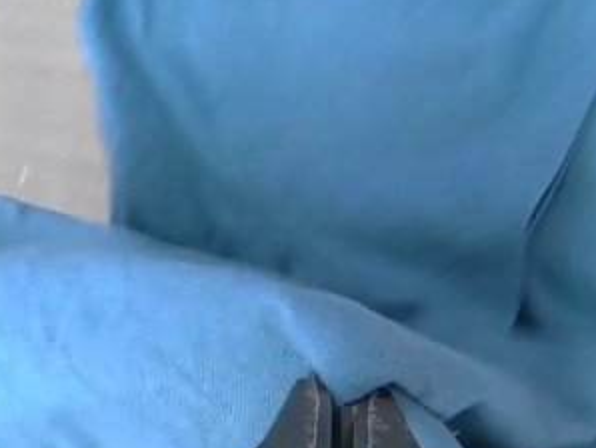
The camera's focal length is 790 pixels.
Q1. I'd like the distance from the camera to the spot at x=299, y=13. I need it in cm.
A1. 32.3

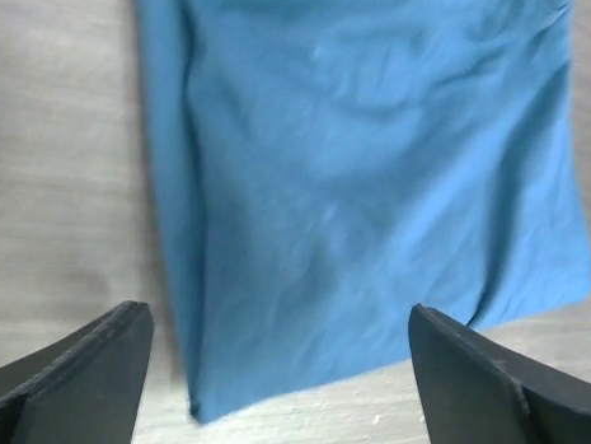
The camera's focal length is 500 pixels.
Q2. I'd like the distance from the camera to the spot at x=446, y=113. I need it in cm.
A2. 24.9

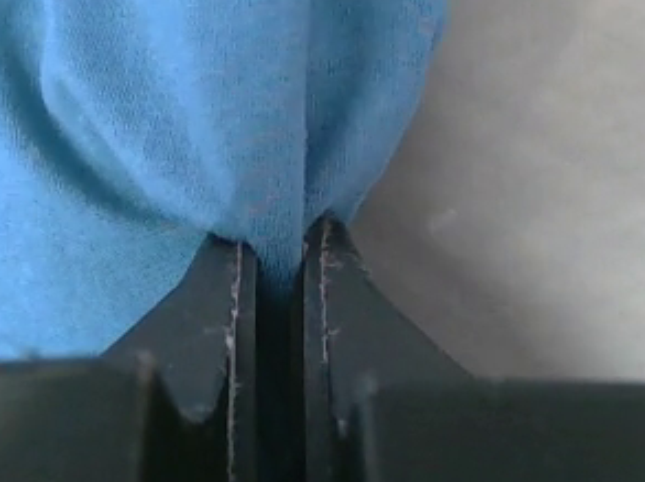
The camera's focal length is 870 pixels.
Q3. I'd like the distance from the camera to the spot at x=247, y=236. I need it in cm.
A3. 12.4

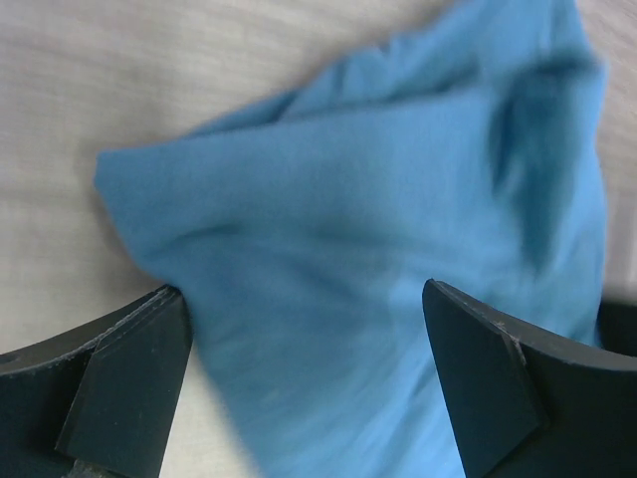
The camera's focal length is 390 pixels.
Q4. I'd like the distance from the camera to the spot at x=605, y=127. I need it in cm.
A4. 26.1

